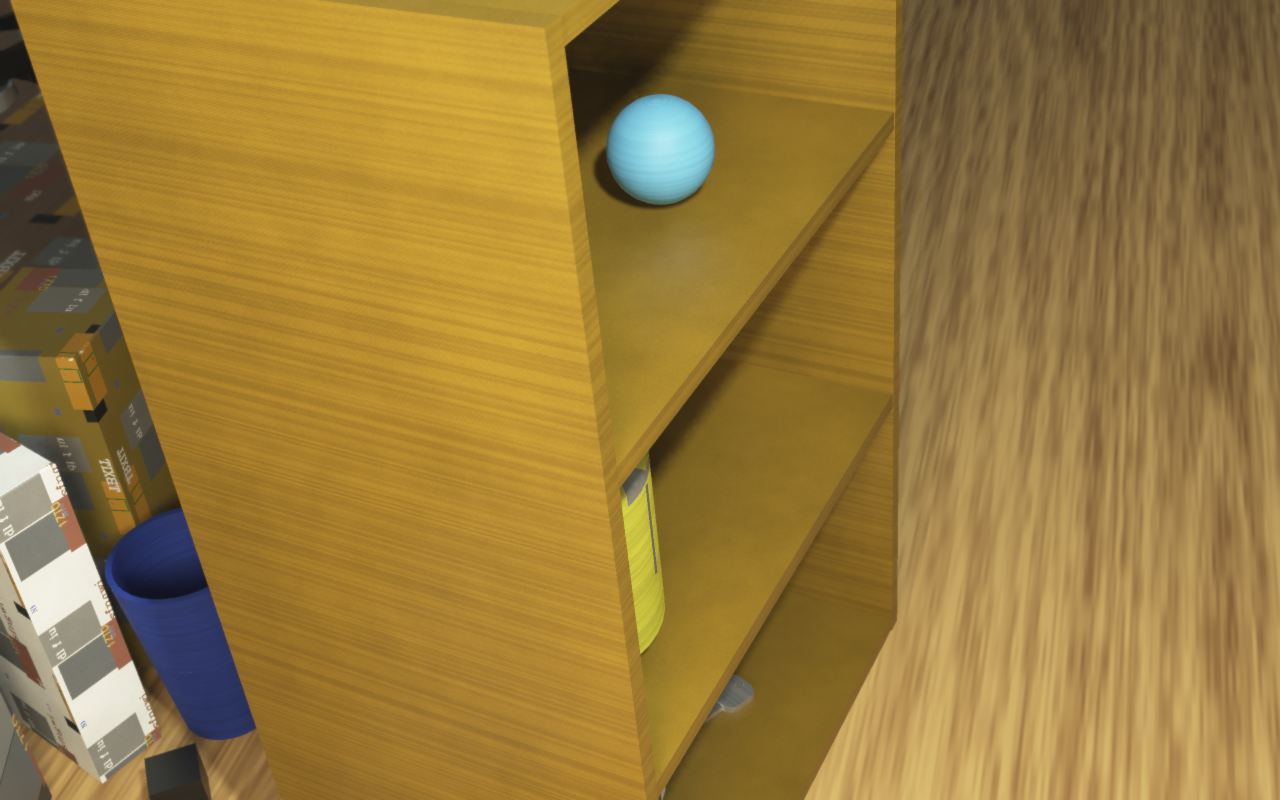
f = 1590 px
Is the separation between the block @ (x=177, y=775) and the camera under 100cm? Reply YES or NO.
YES
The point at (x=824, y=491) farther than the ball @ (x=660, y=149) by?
10.3cm
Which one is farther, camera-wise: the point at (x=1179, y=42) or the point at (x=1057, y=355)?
the point at (x=1179, y=42)
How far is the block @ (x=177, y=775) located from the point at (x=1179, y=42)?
99.9cm
